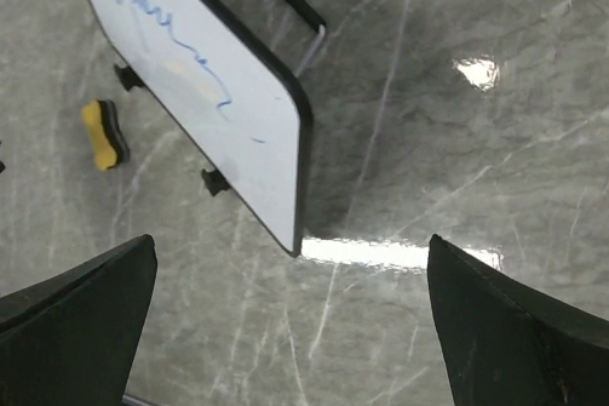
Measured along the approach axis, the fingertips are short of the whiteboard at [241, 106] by 0.12 m.
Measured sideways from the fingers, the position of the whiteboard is 0.03 m left.
